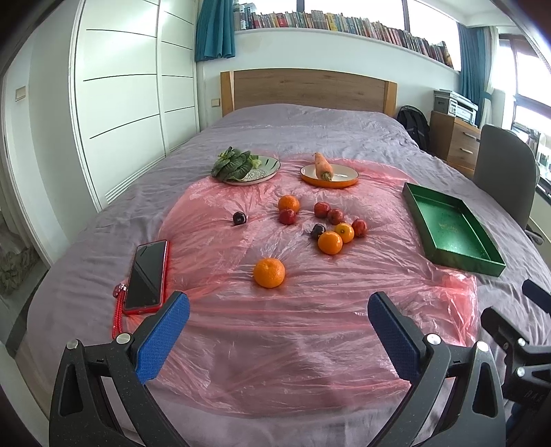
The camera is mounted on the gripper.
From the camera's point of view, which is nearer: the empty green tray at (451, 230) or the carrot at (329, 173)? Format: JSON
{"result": "empty green tray"}
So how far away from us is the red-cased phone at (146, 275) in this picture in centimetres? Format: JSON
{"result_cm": 30.1}
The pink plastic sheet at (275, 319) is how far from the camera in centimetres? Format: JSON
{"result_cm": 24.2}
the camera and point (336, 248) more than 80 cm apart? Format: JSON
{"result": false}
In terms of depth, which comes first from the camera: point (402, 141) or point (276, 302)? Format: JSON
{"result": "point (276, 302)"}
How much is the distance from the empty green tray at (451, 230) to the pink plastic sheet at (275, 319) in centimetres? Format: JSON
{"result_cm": 45.8}
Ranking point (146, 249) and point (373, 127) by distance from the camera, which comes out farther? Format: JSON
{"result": "point (373, 127)"}
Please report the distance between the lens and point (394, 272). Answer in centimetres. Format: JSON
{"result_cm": 28.9}
